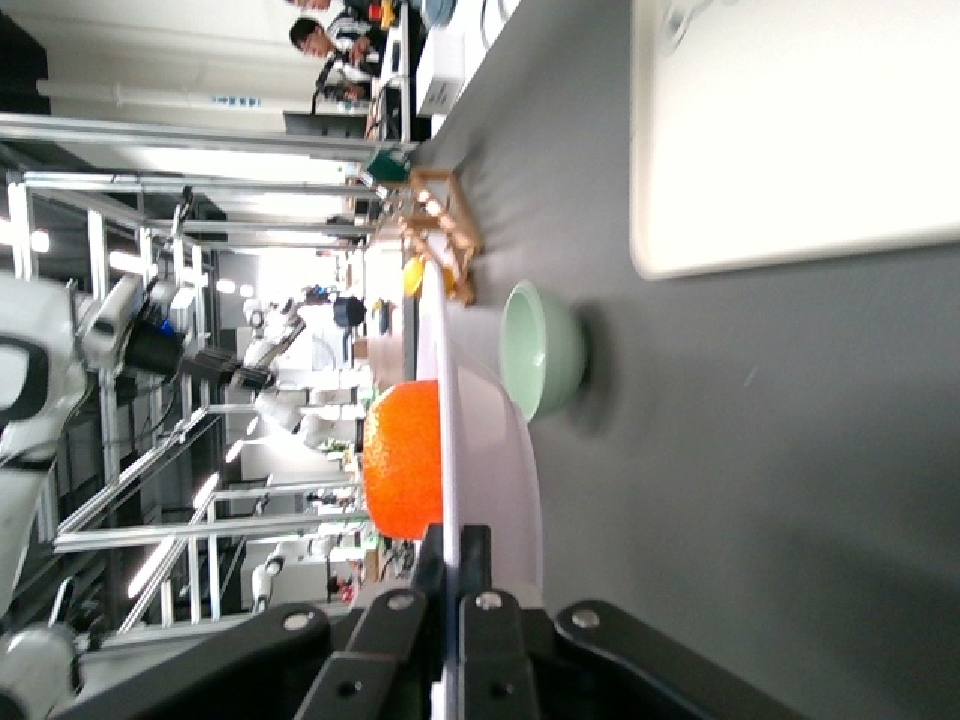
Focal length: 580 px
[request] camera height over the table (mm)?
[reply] The camera is at 229 mm.
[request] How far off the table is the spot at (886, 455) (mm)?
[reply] Its height is 0 mm.
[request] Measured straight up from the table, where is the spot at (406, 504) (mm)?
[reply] Its height is 205 mm.
